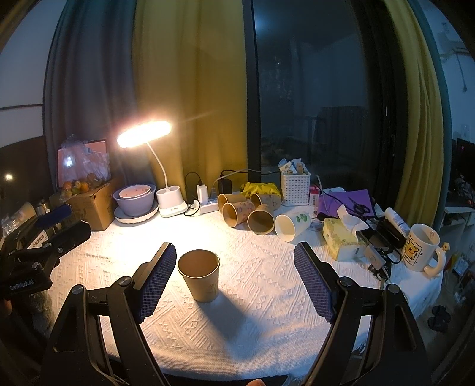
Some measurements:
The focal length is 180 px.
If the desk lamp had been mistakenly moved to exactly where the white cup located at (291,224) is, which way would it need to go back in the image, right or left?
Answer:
left
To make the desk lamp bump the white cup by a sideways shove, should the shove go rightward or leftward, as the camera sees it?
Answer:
rightward
